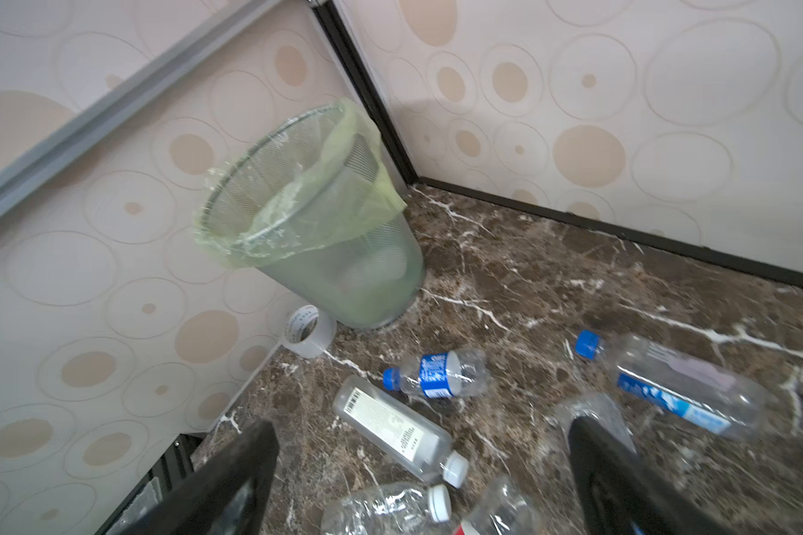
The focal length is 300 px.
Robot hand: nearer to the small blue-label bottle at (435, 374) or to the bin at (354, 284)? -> The small blue-label bottle
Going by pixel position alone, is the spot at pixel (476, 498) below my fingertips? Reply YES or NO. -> YES
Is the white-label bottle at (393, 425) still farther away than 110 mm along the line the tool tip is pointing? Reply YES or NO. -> YES
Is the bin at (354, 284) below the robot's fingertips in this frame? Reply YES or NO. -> NO
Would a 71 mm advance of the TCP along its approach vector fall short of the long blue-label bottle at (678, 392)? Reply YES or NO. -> YES
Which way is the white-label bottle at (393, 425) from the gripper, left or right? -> Left
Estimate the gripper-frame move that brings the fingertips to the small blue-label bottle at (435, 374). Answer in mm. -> Right by 21 mm / down by 223 mm / forward by 238 mm
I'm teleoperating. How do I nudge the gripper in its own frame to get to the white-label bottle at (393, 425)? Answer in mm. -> Left by 34 mm / down by 266 mm / forward by 200 mm
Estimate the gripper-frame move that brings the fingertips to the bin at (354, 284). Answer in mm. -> Left by 99 mm / down by 150 mm / forward by 339 mm
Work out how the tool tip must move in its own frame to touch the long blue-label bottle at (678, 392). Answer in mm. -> Right by 260 mm / down by 159 mm / forward by 151 mm
